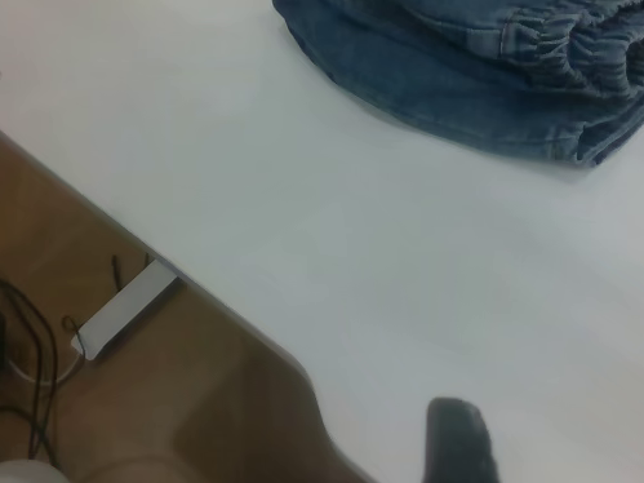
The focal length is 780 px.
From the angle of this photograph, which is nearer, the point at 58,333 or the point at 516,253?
the point at 516,253

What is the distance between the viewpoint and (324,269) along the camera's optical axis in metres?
0.478

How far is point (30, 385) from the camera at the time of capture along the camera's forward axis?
4.607 feet

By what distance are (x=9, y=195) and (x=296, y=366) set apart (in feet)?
4.387

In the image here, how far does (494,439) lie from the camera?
417 millimetres

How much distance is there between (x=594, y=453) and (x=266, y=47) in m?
0.356

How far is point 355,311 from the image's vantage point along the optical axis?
462mm

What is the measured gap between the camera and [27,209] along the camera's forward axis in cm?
159.7

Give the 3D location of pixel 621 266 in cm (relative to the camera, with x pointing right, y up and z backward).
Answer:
(17.5, -1.5, -45.9)

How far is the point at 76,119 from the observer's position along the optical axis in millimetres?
563

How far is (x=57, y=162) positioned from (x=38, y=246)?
107.4 cm

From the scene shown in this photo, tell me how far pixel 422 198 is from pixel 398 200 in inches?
0.61

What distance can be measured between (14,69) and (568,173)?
1.336 feet

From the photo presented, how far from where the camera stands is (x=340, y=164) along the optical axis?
51.7 centimetres

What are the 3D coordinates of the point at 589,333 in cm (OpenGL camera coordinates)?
(15.0, -5.2, -44.0)

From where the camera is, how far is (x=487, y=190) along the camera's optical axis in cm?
49.5

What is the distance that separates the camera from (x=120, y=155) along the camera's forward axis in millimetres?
542

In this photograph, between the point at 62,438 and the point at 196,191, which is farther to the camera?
the point at 62,438

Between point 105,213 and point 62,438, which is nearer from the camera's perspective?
point 105,213

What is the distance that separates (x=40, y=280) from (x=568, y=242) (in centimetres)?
124.5

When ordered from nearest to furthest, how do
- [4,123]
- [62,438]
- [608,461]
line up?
1. [608,461]
2. [4,123]
3. [62,438]

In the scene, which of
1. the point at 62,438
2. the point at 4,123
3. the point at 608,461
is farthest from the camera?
the point at 62,438

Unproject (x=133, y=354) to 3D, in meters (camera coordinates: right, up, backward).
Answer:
(-0.338, -0.203, -1.416)
